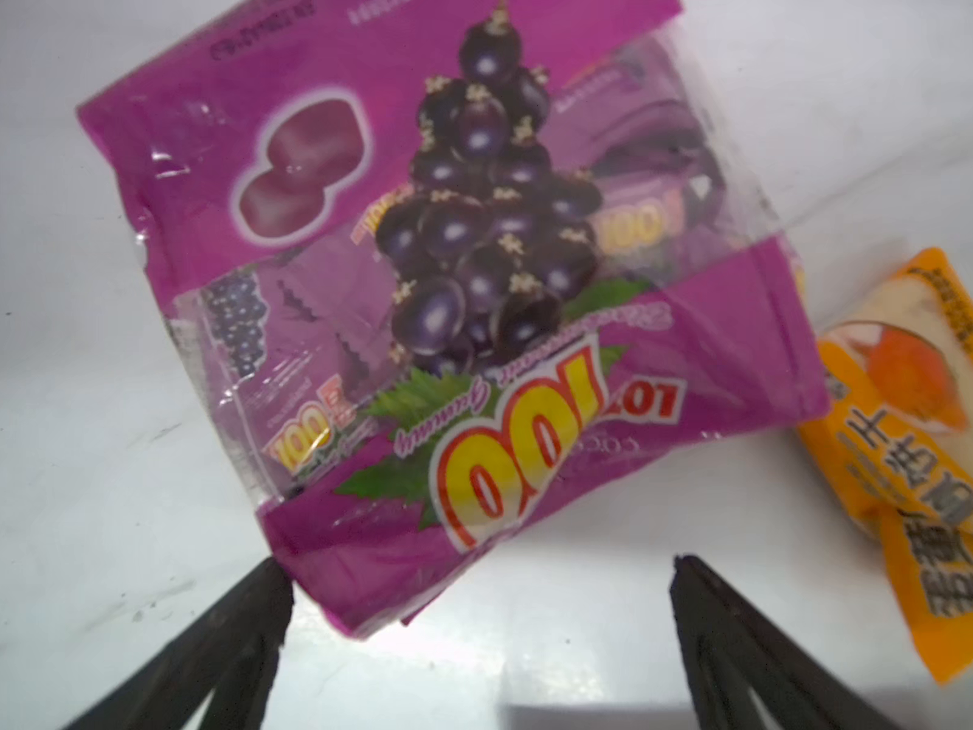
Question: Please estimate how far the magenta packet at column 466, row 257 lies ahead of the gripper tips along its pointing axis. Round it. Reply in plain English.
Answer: Counting only the direction the gripper points, the magenta packet at column 466, row 257 is ahead of the jaw tips by 4 centimetres.

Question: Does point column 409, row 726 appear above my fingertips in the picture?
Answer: No.

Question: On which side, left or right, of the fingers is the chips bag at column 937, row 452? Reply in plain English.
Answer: Relative to the end effector, the chips bag at column 937, row 452 falls on the right.

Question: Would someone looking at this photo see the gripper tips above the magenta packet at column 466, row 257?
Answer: No.

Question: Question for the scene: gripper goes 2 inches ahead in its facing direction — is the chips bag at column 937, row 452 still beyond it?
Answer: No.

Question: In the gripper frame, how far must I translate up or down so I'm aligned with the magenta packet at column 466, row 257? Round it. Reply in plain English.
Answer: The up/down move of the end effector in its own frame that lines it up with the magenta packet at column 466, row 257 is 6 centimetres up.

